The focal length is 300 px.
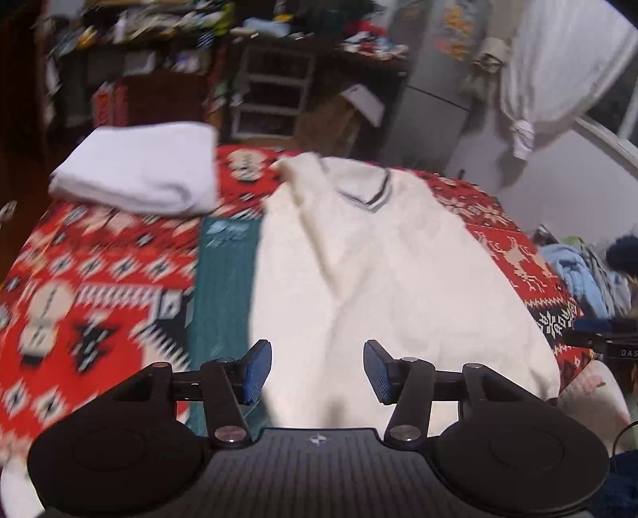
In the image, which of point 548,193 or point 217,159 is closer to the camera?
point 217,159

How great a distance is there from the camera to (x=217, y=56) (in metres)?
1.276

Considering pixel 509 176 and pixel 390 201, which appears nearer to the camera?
pixel 390 201

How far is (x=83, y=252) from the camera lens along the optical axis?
0.844ft

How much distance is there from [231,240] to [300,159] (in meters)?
0.195

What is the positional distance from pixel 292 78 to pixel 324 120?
0.369 m

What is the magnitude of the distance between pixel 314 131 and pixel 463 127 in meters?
1.020

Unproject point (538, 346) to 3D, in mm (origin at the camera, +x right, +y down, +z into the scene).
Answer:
(303, 94, 324)

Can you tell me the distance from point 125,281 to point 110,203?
14.8 cm

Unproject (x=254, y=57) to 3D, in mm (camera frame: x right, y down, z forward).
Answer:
(-405, -1374, 1466)

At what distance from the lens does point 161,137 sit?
391 millimetres

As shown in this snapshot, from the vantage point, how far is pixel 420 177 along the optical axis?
0.594 metres

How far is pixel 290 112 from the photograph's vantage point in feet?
5.902

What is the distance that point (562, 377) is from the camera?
303 mm

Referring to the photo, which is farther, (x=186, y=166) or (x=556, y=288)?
(x=556, y=288)

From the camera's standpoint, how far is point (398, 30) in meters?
1.288

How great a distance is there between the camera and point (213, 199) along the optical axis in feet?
1.173
